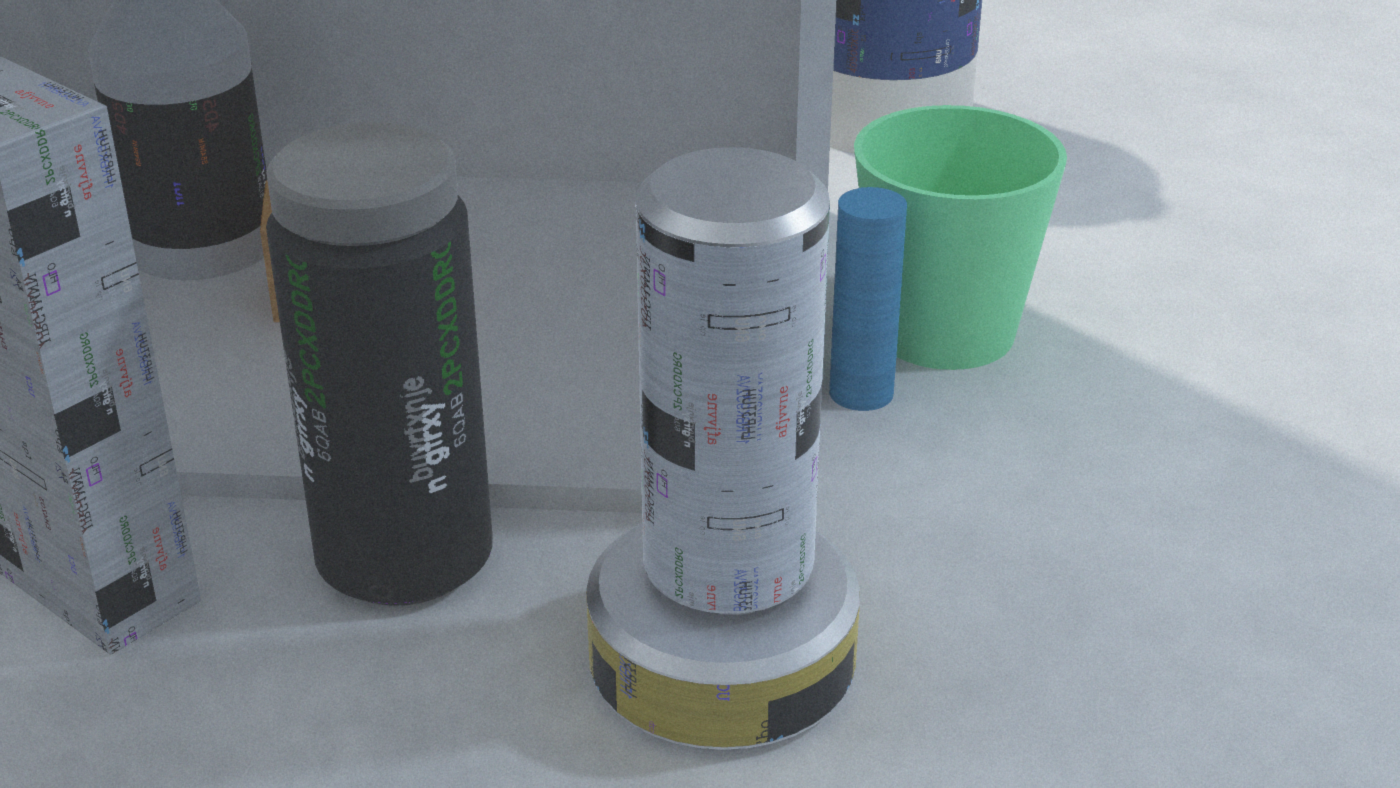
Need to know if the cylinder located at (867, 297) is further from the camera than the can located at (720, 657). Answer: yes
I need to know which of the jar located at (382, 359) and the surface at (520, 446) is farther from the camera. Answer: the surface at (520, 446)
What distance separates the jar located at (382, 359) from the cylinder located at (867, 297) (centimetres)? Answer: 20.5 cm
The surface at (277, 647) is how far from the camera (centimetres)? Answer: 60.2 cm
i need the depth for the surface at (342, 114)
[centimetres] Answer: 84.4 cm
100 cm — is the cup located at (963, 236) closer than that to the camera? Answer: yes
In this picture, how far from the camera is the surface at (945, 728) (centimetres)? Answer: 57.1 cm
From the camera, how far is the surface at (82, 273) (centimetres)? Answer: 53.5 cm
